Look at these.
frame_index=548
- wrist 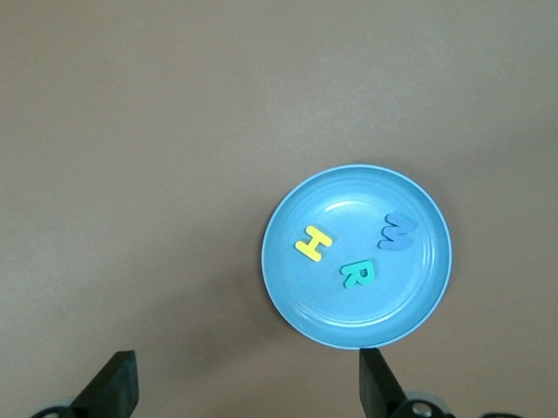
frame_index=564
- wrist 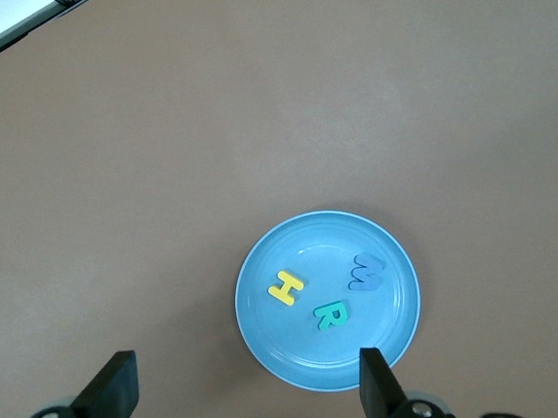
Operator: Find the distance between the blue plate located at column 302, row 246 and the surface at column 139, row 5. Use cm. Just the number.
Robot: 33.4
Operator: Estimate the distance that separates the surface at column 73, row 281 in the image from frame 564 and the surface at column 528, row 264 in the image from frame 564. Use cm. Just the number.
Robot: 52.2
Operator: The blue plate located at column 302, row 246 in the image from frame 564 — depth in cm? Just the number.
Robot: 42.4
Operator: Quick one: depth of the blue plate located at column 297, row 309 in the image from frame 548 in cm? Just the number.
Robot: 41.2
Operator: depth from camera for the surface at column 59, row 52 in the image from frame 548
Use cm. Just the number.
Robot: 41.1
